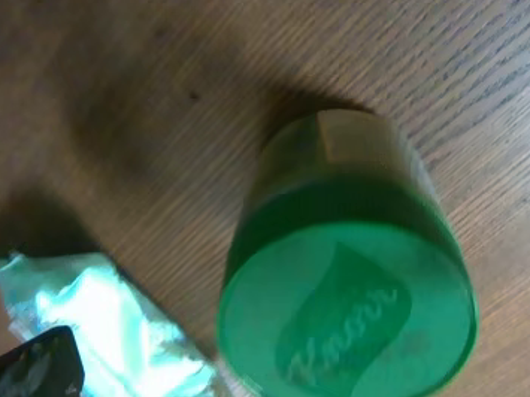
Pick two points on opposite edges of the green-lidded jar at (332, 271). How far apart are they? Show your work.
Real span ≈ 6.3 cm
Edges: (218, 321), (447, 221)
Apparent span = √((447 − 218)² + (321 − 221)²) = 250 px
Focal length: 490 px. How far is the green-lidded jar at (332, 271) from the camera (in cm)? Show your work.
Depth = focal length × real span / apparent span = 490 × 6.3 / 250 = 12.3 cm
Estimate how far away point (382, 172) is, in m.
0.130
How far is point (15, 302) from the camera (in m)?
0.184
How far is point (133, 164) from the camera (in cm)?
19.3
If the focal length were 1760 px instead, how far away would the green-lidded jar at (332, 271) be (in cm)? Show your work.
Depth = focal length × real span / apparent span = 1760 × 6.3 / 250 = 44.4 cm
